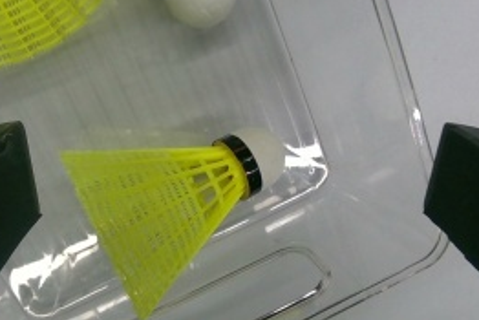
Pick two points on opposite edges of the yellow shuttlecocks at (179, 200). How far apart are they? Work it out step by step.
Actual span: about 7.4 cm
Edge pixels: (98, 237), (282, 155)
Span in pixels = sqrt((282 - 98)^2 + (237 - 155)^2) = 201 px
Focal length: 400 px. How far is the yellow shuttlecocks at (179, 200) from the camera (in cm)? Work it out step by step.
Depth = focal length * actual span / span in pixels = 400 * 7.4 / 201 = 14.7 cm
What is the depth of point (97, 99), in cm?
16.2
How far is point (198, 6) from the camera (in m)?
0.136
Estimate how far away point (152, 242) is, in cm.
13.7
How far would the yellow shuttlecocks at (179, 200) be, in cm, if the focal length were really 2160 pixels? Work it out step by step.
Depth = focal length * actual span / span in pixels = 2160 * 7.4 / 201 = 79.5 cm
